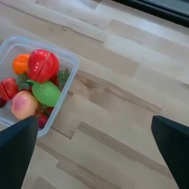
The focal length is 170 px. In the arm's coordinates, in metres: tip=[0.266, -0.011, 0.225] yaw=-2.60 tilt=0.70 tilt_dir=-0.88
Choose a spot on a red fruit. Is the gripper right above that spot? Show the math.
Red fruit: at (42, 64)
Going straight down, the gripper lands at: (104, 143)
Gap right in the picture ≈ -0.104 m
Gap up in the picture ≈ 0.133 m
Picture right, in the arm's axes = (cos(yaw), sin(yaw)) = (cos(-2.60), sin(-2.60)) = (-0.857, -0.516)
Picture up, in the arm's axes = (-sin(yaw), cos(yaw)) = (0.516, -0.857)
Move = gap right × picture right + gap up × picture up = -0.104 × (-0.857, -0.516) + 0.133 × (0.516, -0.857) = (0.158, -0.060) m
Goal = tip + move = (0.266, -0.011) + (0.158, -0.060) = (0.424, -0.071) m
Distance to move = √(0.158² + (-0.060)²) = 0.169 m
Lined up (within 0.02 m)? 0.169 ≥ 0.02, so no
